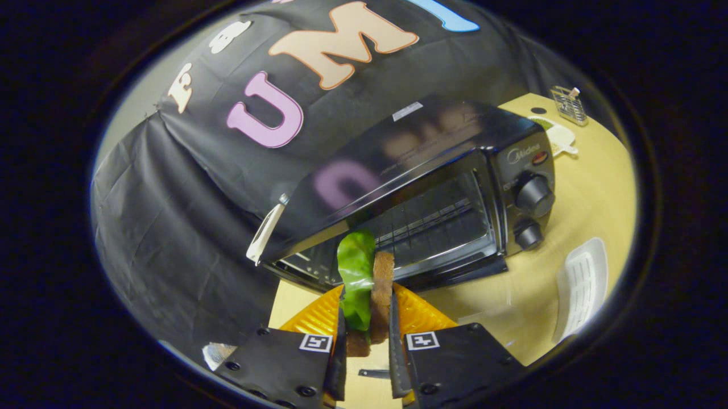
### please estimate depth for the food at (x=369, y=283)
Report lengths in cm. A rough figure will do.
11 centimeters or so.

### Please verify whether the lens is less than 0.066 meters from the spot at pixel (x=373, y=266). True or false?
false

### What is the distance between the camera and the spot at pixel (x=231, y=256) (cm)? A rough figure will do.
Approximately 68 centimeters.

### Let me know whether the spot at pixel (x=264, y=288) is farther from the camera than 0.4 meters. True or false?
true

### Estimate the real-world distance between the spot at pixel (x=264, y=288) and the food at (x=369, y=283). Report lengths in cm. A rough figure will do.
Roughly 89 centimeters.

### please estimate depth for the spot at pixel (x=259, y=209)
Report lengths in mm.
Estimated at 840 millimeters.

